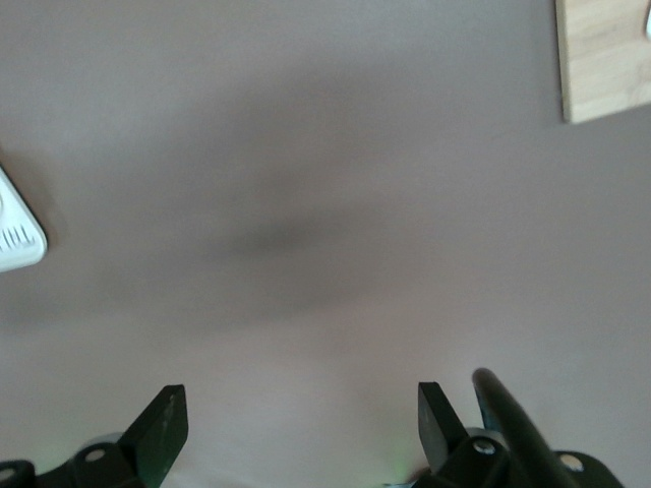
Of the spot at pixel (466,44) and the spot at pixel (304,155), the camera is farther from the spot at pixel (304,155).
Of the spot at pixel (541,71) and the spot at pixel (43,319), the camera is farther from the spot at pixel (43,319).
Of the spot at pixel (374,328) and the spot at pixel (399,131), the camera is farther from the spot at pixel (374,328).
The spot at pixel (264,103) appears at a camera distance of 0.372m.
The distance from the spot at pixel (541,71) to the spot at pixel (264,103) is 0.249m.
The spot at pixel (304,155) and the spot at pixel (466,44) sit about 0.174m from each other.
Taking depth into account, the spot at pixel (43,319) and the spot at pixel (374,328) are 0.444m apart.
